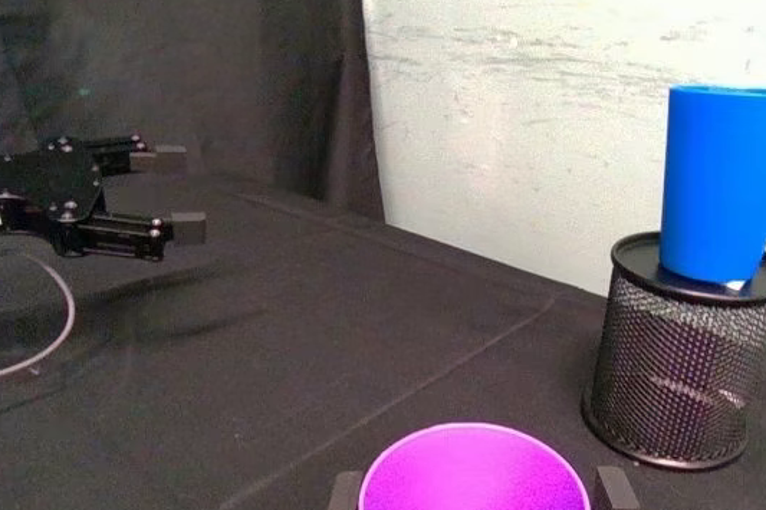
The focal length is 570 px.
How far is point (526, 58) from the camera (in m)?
0.756
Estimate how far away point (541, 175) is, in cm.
79.6
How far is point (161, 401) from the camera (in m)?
0.326
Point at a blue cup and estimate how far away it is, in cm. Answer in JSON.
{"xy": [737, 142], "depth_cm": 22.7}
